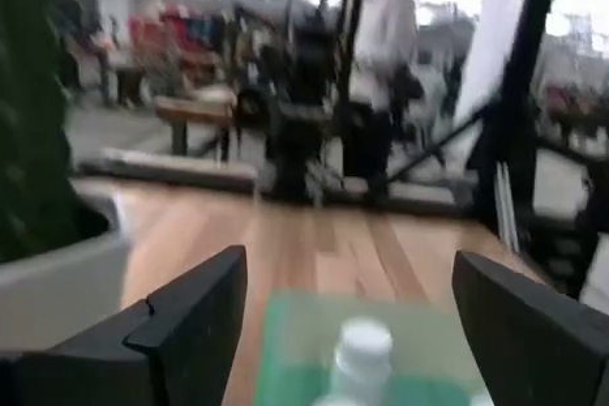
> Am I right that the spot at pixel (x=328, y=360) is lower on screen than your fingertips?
Yes.
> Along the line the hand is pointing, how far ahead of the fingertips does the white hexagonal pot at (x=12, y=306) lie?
8 centimeters from the fingertips.
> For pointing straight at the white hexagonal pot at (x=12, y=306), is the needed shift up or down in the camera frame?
It's down.
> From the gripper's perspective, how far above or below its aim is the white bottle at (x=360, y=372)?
Estimate: 15 centimeters down.
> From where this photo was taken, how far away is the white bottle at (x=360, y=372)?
It's about 28 centimeters away.
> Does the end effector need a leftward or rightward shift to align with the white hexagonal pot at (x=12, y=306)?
Confirmed: left.
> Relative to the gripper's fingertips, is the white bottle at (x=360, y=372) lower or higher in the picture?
The white bottle at (x=360, y=372) is lower in the picture.
